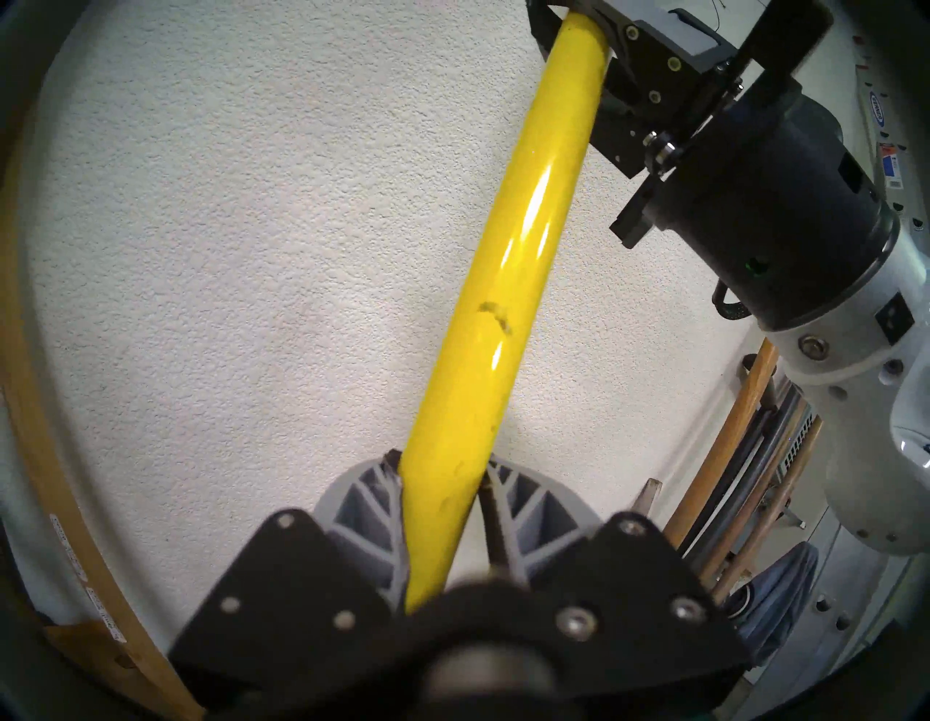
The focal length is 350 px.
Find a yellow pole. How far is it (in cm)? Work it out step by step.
Location: (501, 283)
Endpoints: (457, 300), (531, 326)
Apparent size = sqrt((531 - 457)^2 + (326 - 300)^2) = 78 px
Real size: about 2.5 cm
Depth = focal length * real size / apparent size = 350 * 2.5 / 78 = 11.2 cm
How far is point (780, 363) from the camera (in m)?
0.664
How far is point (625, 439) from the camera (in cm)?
48.2
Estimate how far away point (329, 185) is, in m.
0.226
